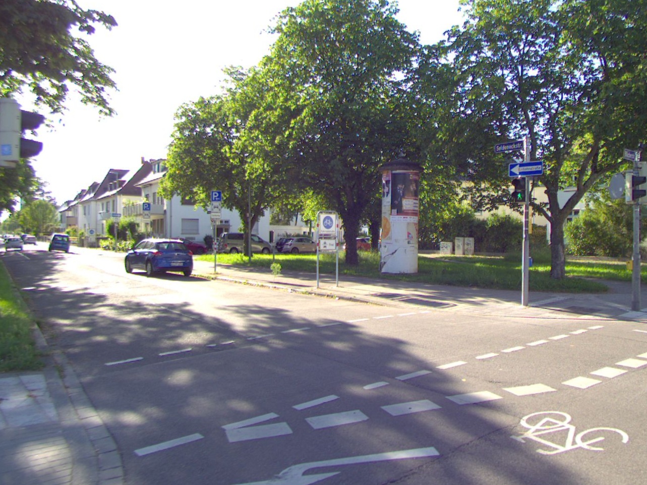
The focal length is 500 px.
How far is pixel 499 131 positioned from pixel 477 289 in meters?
5.85

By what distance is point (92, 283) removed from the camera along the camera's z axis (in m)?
16.3

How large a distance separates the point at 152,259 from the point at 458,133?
1226cm

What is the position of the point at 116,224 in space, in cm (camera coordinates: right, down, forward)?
(-2138, -180, 5255)

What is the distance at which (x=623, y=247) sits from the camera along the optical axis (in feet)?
109

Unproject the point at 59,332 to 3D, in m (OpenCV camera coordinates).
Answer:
(-4.29, 1.41, 8.31)

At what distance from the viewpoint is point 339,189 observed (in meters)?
24.0

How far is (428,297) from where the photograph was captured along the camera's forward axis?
12.2m

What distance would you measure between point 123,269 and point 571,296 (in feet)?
59.7

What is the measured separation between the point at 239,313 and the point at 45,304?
17.3ft

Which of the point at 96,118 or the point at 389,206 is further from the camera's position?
the point at 96,118

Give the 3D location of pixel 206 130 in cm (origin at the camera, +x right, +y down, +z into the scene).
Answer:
(-658, -603, 2831)

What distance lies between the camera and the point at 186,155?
32.7 meters

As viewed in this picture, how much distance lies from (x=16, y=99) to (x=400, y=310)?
7420mm

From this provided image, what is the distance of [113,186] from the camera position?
75099 millimetres

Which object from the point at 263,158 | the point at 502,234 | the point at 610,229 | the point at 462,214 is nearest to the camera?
the point at 263,158

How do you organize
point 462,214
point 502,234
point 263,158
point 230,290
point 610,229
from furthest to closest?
point 462,214, point 502,234, point 610,229, point 263,158, point 230,290

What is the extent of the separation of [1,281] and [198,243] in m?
29.9

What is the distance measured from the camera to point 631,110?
1192cm

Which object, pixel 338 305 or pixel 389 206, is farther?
pixel 389 206

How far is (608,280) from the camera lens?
15.6 meters

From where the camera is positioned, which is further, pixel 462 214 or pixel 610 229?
pixel 462 214

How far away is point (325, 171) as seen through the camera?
2251cm
